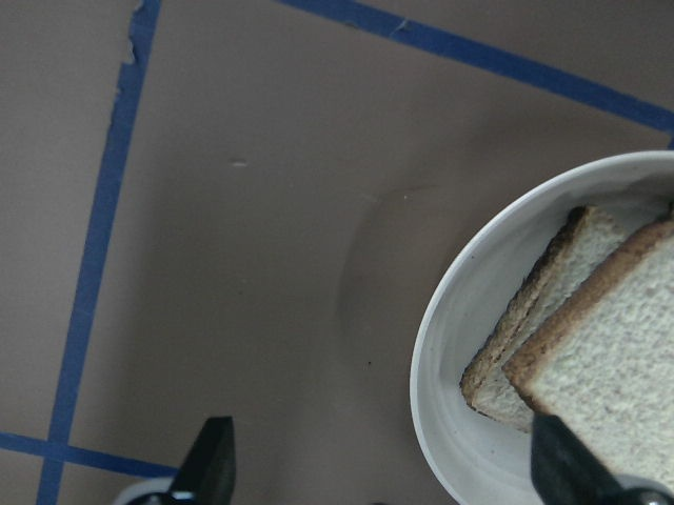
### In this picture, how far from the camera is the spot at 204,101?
About 18.1 cm.

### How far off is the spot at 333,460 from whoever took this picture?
About 23.2 cm.

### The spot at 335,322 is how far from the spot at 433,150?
About 8.2 cm.

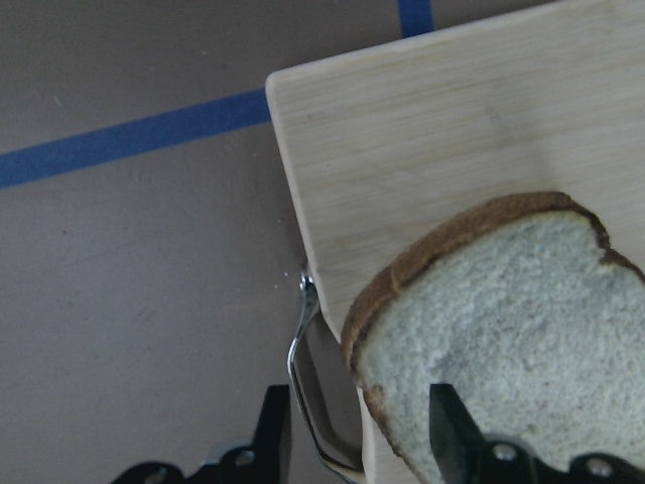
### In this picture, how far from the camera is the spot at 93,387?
About 17.5 cm.

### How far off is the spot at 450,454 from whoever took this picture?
About 13.0 cm.

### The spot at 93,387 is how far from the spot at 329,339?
About 9.1 cm.

